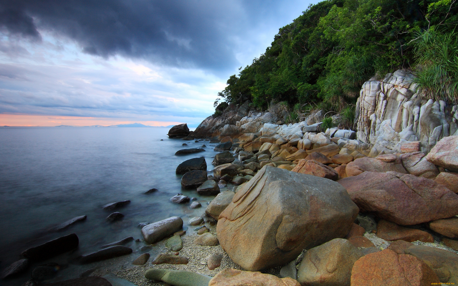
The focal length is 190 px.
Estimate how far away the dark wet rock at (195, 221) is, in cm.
490.6
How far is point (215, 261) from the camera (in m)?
3.158
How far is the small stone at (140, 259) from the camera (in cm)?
347.7
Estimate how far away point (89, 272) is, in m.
3.346
